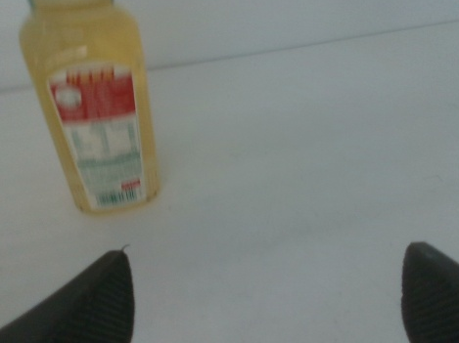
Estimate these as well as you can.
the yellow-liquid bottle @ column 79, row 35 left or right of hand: left
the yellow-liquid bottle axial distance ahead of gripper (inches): 5.1
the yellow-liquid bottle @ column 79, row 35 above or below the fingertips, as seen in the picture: above
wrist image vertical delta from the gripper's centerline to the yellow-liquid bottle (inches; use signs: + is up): 2.1
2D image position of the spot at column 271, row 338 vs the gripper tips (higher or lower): lower
